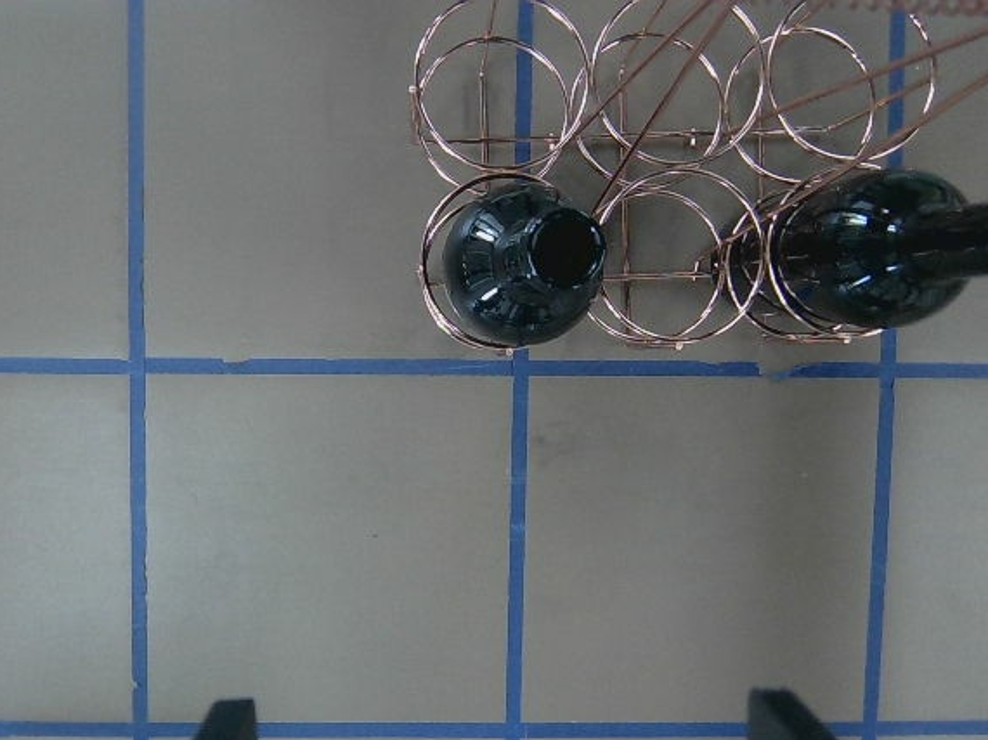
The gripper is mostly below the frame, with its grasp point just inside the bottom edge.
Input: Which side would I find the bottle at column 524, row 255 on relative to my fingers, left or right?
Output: right
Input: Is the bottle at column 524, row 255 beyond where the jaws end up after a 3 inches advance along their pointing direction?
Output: yes
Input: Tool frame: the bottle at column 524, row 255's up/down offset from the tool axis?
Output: up 4.0 inches
